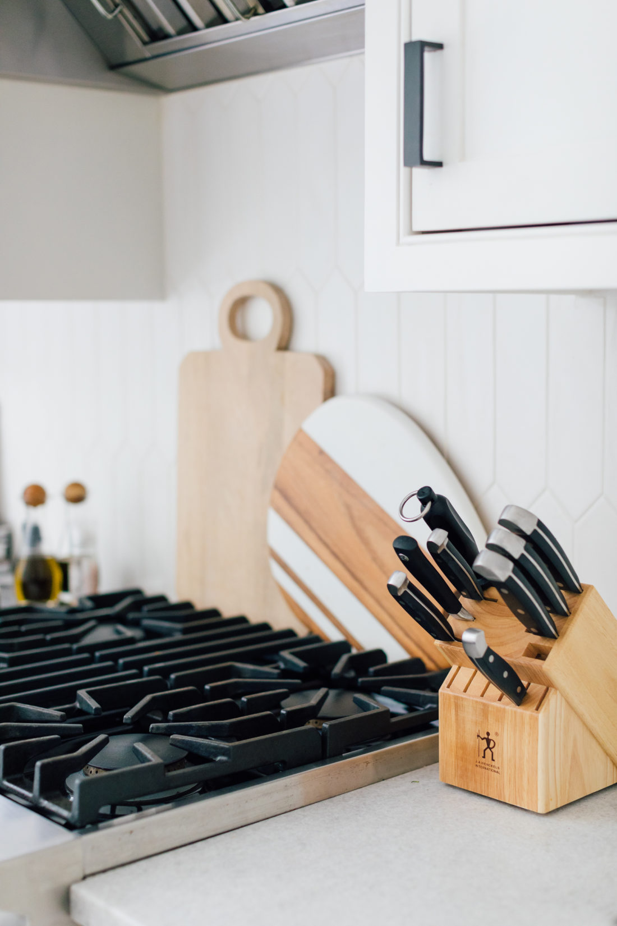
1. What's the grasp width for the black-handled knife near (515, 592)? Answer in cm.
3.0 cm, roughly.
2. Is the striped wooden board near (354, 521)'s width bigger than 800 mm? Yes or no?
No.
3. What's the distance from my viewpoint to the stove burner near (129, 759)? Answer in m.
Close to 1.681 m.
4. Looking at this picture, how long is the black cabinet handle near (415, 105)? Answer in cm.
12.8 cm, roughly.
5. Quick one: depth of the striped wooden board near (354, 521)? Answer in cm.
Approximately 206.8 cm.
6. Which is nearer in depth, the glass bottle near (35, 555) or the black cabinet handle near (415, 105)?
The black cabinet handle is closer to the camera.
